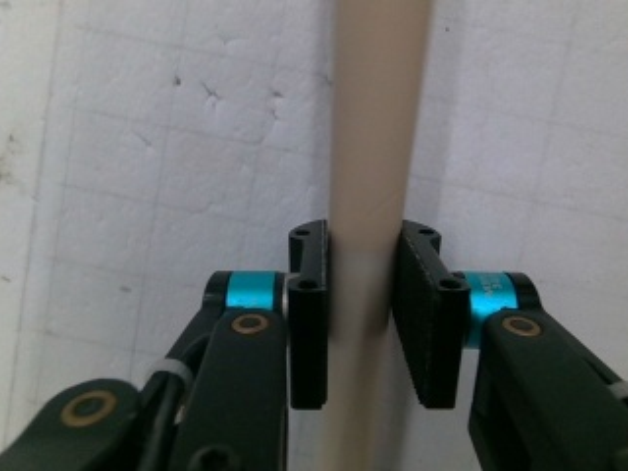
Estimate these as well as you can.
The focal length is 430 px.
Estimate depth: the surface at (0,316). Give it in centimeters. Approximately 11.4 centimeters.
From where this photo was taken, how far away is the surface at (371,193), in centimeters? Approximately 8.2 centimeters.
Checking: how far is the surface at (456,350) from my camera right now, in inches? Approximately 2.8 inches.
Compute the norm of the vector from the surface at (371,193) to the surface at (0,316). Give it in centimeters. Approximately 10.4 centimeters.
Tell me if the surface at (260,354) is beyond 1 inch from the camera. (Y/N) Y.
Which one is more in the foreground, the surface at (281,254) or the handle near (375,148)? The handle near (375,148).
